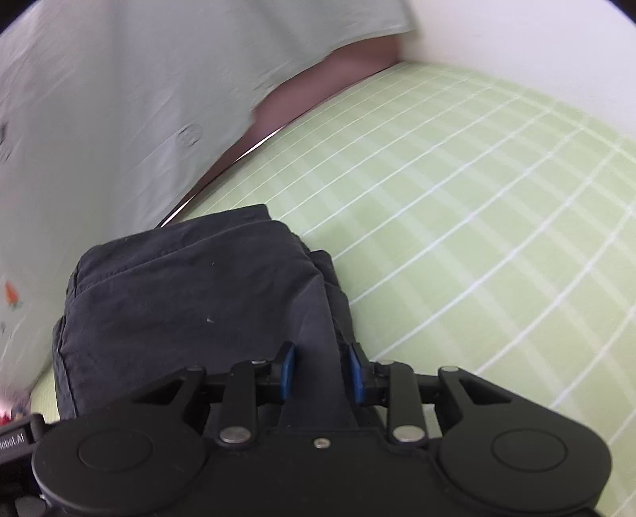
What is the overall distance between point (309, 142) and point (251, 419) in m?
0.386

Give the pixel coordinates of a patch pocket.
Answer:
(191, 302)

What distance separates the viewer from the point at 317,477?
0.146ft

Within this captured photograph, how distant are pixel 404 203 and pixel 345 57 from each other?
0.359 metres

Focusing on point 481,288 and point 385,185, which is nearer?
point 481,288

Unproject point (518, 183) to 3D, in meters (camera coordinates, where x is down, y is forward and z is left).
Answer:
(-0.077, 0.197, -0.161)

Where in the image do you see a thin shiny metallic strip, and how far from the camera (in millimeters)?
(254, 148), 456 millimeters

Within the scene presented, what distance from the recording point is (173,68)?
27.7 centimetres

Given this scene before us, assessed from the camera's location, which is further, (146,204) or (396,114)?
(146,204)

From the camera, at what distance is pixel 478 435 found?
51 mm

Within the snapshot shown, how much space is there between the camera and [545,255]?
0.523 feet

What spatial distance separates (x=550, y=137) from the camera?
20.1cm

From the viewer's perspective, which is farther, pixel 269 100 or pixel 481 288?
pixel 269 100

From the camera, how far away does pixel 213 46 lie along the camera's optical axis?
28.2cm

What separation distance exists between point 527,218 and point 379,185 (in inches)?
5.53

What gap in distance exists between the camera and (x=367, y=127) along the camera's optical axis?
33.7 centimetres

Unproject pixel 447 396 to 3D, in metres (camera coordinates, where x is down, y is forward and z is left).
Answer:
(0.035, 0.075, -0.035)

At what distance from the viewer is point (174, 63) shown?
271mm

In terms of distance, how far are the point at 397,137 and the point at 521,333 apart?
9.70 inches
